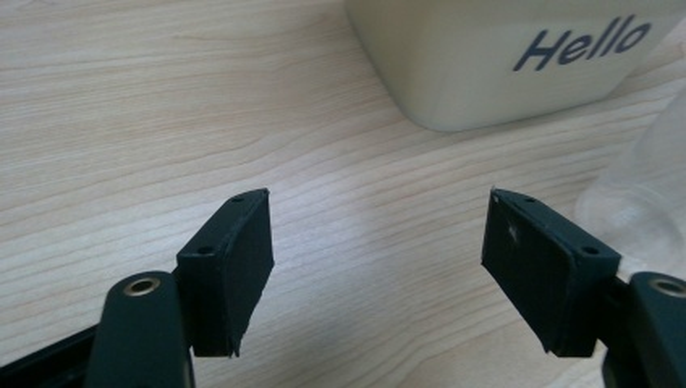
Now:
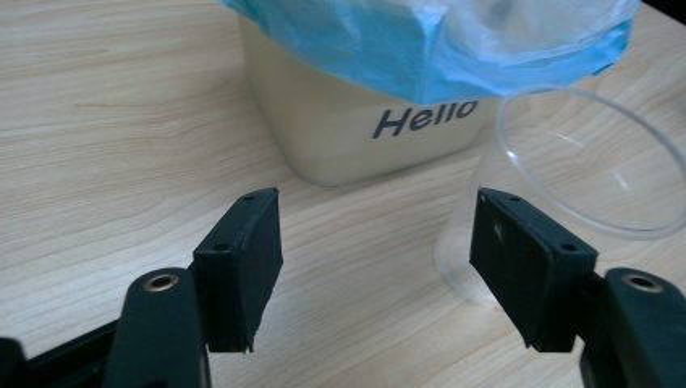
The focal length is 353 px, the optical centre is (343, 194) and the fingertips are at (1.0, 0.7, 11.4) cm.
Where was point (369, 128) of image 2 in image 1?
[514, 56]
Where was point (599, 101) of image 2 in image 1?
out of view
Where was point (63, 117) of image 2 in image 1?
[163, 48]
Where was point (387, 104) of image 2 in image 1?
[546, 21]
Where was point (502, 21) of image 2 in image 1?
out of view
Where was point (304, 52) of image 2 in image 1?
out of view
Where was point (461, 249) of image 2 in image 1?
[610, 213]
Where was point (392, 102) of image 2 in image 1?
[554, 18]
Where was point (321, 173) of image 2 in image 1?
[438, 115]
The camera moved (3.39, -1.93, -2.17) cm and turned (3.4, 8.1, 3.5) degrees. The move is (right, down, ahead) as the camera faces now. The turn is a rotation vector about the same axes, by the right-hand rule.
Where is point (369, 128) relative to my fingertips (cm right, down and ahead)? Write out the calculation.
In image 1: (514, 56)
Lens distortion: small
Without the rotation = (514, 56) rotated by (-3.4, -8.1, -3.5) degrees = (446, 78)
Shift in x = 446 − 369 = 77 px
Pixels from centre = 446 − 343 = 103 px
Depth = (focal length × move right − pixels from centre × move ahead) / shift = (353 × 3.39 − 103 × (-2.17)) / 77 = (1196.67 − (-223.51)) / 77 = 1420.18 / 77 = 18.4 cm
Right of the camera = (x − centre x) × depth / focal length = (369 − 343) × 18.4 / 353 = 1.4 cm
Down from the camera = (y − centre y) × depth / focal length = (128 − 194) × 18.4 / 353 = -3.4 cm
Offset = (right, down, depth) − fingertips = (1.4, -3.4, 18.4) − (1.0, 0.7, 11.4) = (0.4, -4.1, 7.0) cm
Is that point where the fingertips would close? no
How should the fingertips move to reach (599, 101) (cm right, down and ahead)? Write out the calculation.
In image 1: out of view, so can't triangulate
Depth by eye ≈ 14.2 cm
Right of the camera = (x − centre x) × depth / focal length = (599 − 343) × 14.2 / 353 = 10.3 cm
Down from the camera = (y − centre y) × depth / focal length = (101 − 194) × 14.2 / 353 = -3.7 cm
Offset = (right, down, depth) − fingertips = (10.3, -3.7, 14.2) − (1.0, 0.7, 11.4) = (9.3, -4.4, 2.8) cm
Is that point where the fingertips would close? no
